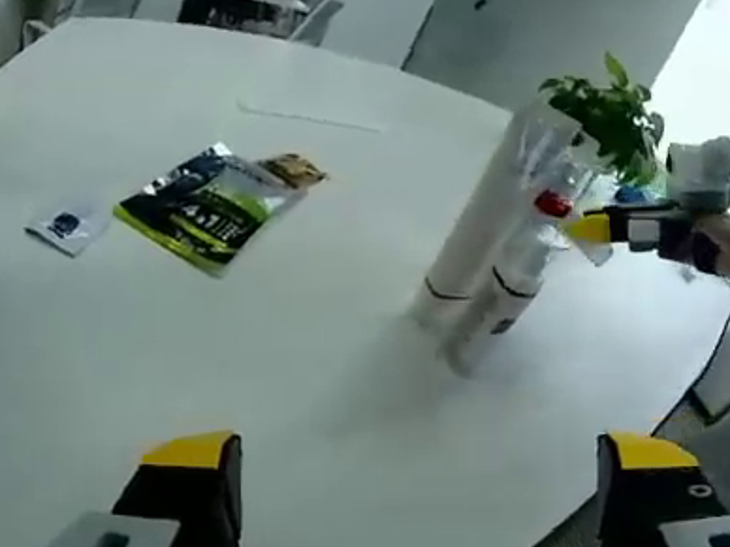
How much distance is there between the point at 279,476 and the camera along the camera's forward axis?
0.186 meters

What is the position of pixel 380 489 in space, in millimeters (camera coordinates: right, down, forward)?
(5, 119, 197)

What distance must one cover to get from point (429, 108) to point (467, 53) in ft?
8.994

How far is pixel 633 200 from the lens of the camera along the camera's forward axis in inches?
39.54

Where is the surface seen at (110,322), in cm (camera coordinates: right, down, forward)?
(-16.2, 3.1, 21.2)

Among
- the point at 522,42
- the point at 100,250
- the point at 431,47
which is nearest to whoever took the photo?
the point at 100,250

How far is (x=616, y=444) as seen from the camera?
3.58 inches

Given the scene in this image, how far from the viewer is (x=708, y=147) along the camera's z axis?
0.254 m

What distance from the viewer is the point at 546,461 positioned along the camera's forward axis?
24.2 cm

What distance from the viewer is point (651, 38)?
1.756m

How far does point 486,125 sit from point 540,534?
40.99 inches

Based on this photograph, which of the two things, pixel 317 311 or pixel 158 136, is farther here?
pixel 158 136

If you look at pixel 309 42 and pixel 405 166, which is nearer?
pixel 405 166

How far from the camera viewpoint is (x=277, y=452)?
19.7cm

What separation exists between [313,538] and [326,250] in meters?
0.231

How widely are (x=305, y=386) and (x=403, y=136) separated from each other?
0.524 meters

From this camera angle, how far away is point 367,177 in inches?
18.85

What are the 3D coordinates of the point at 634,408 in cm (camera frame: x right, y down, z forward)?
(26.3, 14.0, 31.4)

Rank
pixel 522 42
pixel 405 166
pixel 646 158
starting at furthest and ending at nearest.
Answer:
pixel 522 42, pixel 646 158, pixel 405 166

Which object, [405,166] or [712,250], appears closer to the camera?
[712,250]

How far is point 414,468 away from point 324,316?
12.4cm

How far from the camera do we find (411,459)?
0.218 metres

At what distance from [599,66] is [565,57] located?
0.961ft
